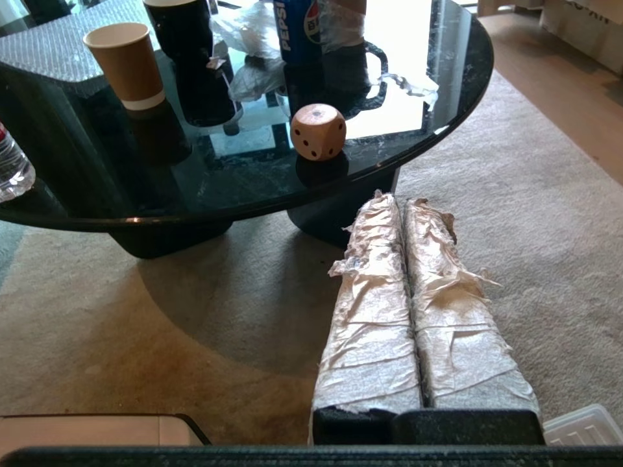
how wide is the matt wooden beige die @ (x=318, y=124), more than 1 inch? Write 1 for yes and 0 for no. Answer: 1
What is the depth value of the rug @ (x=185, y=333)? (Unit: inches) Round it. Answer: The depth of the rug @ (x=185, y=333) is 34 inches.
